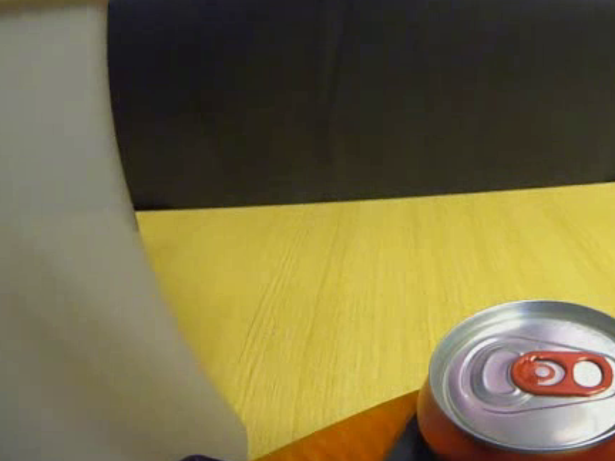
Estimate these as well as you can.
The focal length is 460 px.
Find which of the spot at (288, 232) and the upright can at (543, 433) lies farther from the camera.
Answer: The spot at (288, 232).
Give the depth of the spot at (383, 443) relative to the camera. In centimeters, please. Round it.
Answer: ~11 cm.
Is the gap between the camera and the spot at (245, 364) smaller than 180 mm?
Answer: No.
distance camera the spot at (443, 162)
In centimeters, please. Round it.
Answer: ~45 cm.
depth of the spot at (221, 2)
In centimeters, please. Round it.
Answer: ~37 cm.
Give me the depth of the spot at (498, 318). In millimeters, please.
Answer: ~113 mm.
